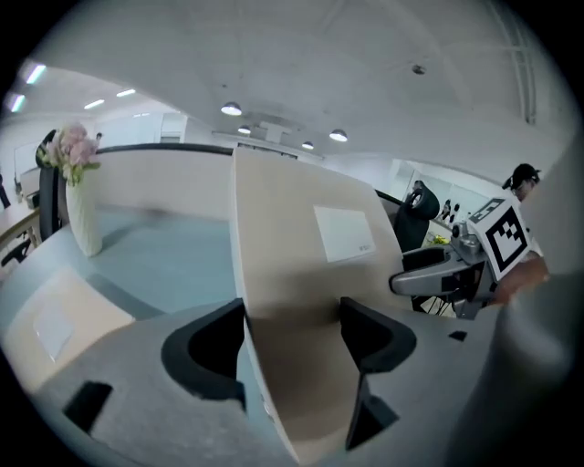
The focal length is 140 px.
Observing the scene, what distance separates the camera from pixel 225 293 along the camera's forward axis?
0.242m

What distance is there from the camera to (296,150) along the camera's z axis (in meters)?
6.633

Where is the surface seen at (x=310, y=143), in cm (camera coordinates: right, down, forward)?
(89.5, -400.5, 560.5)

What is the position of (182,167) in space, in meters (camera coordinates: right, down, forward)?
(-0.387, -0.228, 0.386)

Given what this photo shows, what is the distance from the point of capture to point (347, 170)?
5.026 metres

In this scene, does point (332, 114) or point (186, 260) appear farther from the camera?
point (332, 114)

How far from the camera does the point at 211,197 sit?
1.528ft

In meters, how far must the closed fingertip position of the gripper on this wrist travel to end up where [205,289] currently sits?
0.225

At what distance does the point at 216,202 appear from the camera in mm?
481

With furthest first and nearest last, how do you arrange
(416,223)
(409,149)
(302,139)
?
(302,139) > (409,149) > (416,223)

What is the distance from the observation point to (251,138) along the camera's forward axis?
5.877 meters

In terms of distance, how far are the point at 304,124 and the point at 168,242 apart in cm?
637.4

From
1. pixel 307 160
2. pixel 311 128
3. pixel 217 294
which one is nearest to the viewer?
pixel 217 294

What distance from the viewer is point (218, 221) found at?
49.2cm

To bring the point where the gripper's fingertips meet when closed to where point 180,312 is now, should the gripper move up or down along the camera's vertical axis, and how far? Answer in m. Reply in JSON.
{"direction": "down", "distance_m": 0.085}

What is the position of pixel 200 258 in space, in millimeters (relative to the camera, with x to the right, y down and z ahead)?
(-225, 68, 302)

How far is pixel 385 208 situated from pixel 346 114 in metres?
4.704

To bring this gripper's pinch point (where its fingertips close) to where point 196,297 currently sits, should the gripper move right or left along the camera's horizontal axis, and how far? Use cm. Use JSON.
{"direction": "left", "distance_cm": 18.4}

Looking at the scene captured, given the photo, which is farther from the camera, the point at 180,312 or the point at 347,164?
the point at 347,164

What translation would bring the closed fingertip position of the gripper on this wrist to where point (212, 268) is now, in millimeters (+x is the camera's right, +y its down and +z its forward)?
(-191, 33, 178)

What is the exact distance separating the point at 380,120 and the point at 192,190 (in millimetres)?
4722

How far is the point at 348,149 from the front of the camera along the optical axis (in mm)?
4683

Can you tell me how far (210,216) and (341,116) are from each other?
5.274m

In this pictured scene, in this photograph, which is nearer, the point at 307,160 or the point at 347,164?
the point at 347,164

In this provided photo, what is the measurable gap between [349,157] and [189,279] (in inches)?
239.42

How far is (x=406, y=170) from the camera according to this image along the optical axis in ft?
11.446

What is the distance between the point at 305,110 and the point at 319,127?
110.6 cm
